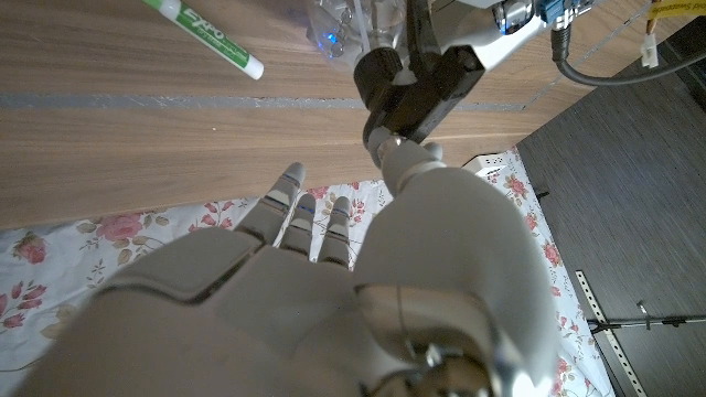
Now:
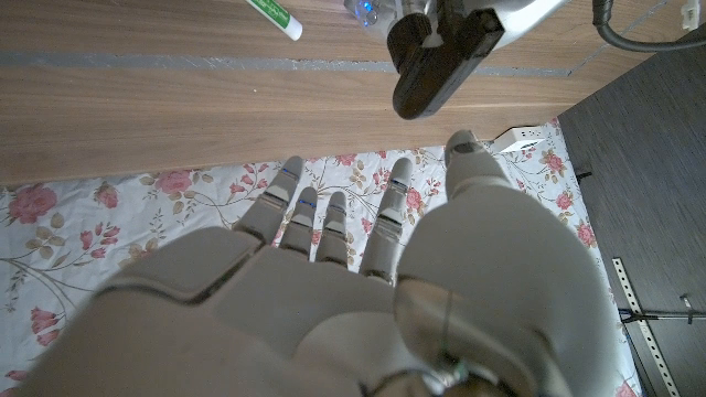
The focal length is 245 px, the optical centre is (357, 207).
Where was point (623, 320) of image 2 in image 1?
[592, 330]
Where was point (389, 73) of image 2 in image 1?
[358, 109]
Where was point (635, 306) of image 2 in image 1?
[600, 315]
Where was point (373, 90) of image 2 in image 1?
[342, 126]
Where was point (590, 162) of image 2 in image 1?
[547, 183]
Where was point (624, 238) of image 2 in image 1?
[583, 252]
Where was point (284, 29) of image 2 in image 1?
[242, 67]
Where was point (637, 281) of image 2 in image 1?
[598, 292]
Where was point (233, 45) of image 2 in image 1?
[186, 84]
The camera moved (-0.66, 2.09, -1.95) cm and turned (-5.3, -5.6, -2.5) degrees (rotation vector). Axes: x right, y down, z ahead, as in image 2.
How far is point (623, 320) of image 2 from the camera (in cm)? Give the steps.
Same point in image 1: (592, 330)
Lens distortion: small, but non-square pixels can throw off triangulation
Estimated depth ≈ 162.3 cm
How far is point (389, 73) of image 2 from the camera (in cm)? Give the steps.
Same point in image 1: (358, 109)
Lens distortion: small, but non-square pixels can throw off triangulation
Estimated depth ≈ 39.7 cm
